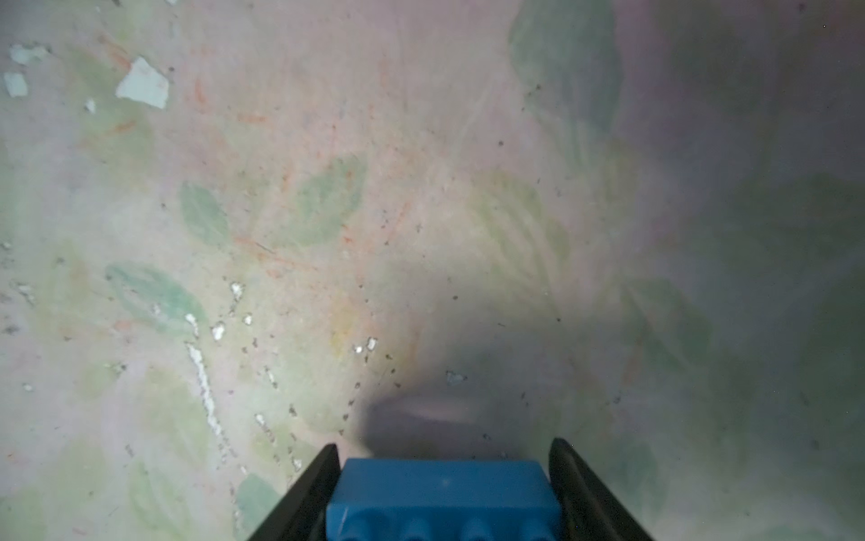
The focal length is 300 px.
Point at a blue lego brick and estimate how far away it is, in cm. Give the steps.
Position in the image: (394, 500)
Edges: (330, 499), (556, 499)
Span in pixels = 556 - 330 = 226 px
True span ≈ 5.9 cm
Distance = focal length × true span / span in pixels = 300 × 5.9 / 226 = 7.8 cm
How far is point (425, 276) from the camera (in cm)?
9.7
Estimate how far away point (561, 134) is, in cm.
8.9
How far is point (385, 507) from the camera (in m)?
0.08
